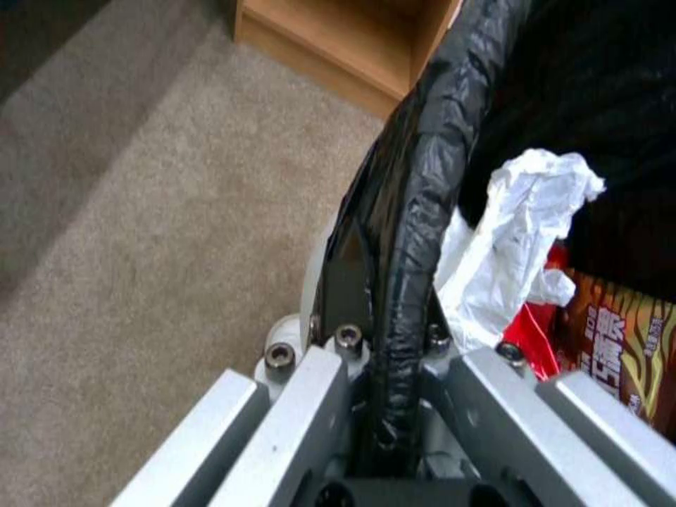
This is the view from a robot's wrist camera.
The depth of point x=232, y=186 is 569 millimeters.
Judging by eye, point x=122, y=215 is 482 millimeters from the camera.
Of point x=320, y=168 and point x=82, y=315, the one in front from the camera's view is point x=82, y=315.
